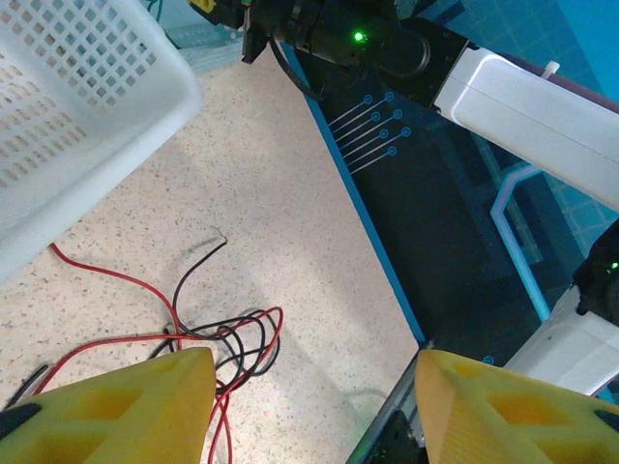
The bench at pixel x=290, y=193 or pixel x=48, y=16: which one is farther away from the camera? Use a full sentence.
Of the pair the bench at pixel x=290, y=193 and pixel x=48, y=16, the one farther out is the bench at pixel x=290, y=193.
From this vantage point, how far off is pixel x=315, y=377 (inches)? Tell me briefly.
From the lens, pixel x=315, y=377 is about 17.6 in away.
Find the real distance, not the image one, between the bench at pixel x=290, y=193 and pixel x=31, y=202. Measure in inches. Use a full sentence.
Going straight from the bench at pixel x=290, y=193 to pixel x=31, y=202 covers 14.2 in.
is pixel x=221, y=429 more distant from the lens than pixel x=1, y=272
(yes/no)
Yes
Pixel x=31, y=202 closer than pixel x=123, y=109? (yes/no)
Yes
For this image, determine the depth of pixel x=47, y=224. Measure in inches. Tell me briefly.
The camera is separated from pixel x=47, y=224 by 7.3 in.
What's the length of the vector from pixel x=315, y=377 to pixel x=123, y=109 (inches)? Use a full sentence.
The vector from pixel x=315, y=377 to pixel x=123, y=109 has a length of 13.8 in.
